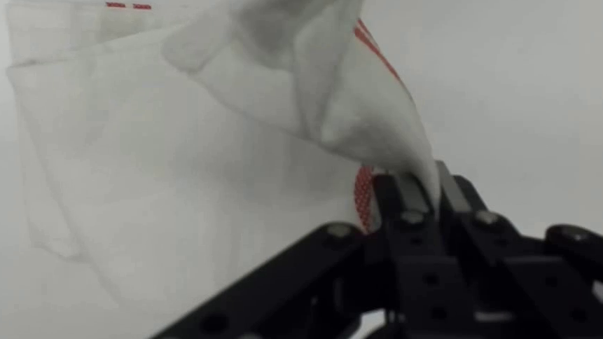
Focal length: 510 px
> checking depth order, pixel column 143, row 293 or pixel column 438, row 331 nearer the camera?
pixel column 438, row 331
> checking depth order, pixel column 341, row 104 or the cloth seen at column 188, row 167 nearer the camera?
pixel column 341, row 104
> checking depth order, pixel column 150, row 189 or pixel column 484, row 60 nearer the camera?
pixel column 150, row 189
> please estimate depth for pixel column 2, row 96
roughly 283 mm
> What distance separates pixel column 48, row 188 from the camera?
roughly 301 mm
